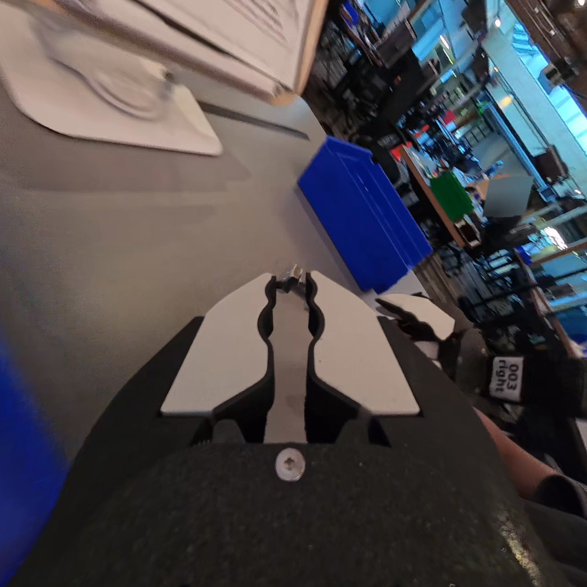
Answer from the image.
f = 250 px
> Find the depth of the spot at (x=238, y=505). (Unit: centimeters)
4.4 cm
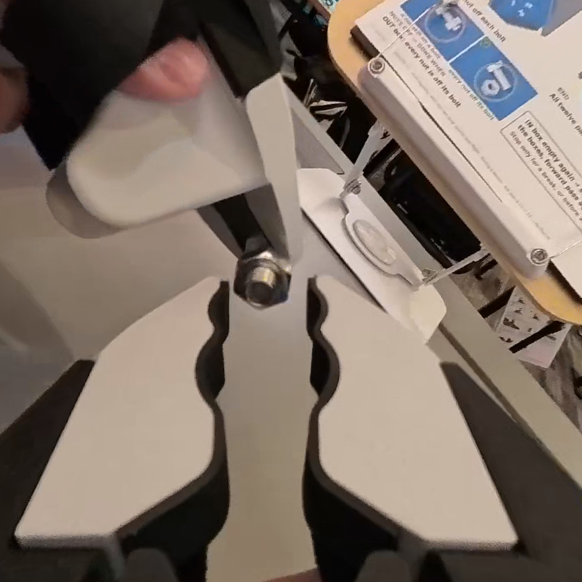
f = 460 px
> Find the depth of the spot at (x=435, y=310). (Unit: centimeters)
53.2 cm
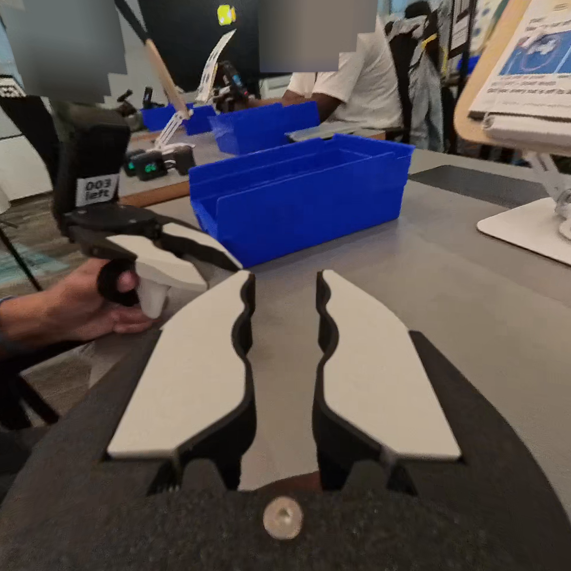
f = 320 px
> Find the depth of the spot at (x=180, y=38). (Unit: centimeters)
327.0 cm
